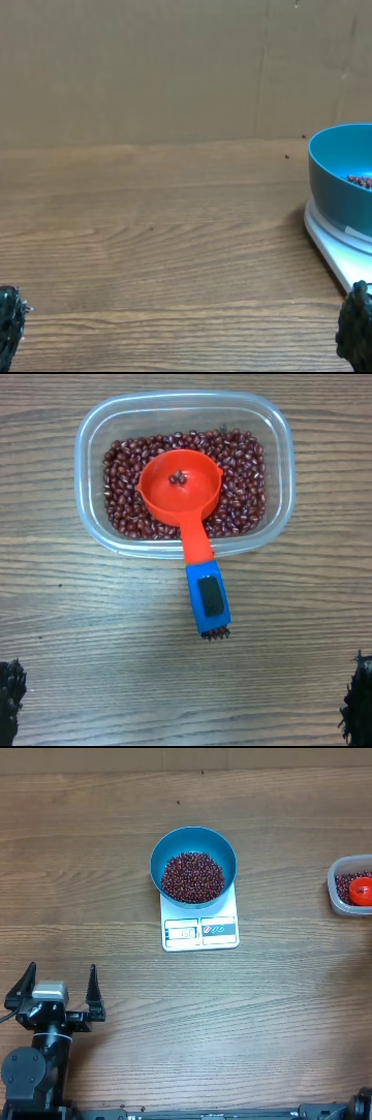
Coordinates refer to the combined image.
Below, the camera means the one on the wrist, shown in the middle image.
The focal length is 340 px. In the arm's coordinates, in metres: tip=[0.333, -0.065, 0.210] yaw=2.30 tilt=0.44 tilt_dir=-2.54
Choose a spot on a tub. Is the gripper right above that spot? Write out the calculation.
Tub: at (94, 436)
Where the gripper would land: (176, 597)
Offset right in the image ≈ -0.063 m
Offset up in the image ≈ 0.125 m
Image right, in the arm's axes = (cos(yaw), sin(yaw)) = (cos(2.30), sin(2.30)) = (-0.666, 0.746)
Image up, in the arm's axes = (-sin(yaw), cos(yaw)) = (-0.746, -0.666)
Move = offset right × image right + offset up × image up = -0.063 × (-0.666, 0.746) + 0.125 × (-0.746, -0.666) = (-0.051, -0.130) m
New position = tip + move = (0.333, -0.065) + (-0.051, -0.130) = (0.282, -0.195) m
Distance to move = √((-0.051)² + (-0.130)²) = 0.140 m
Lined up (within 0.02 m)? 0.140 ≥ 0.02, so no
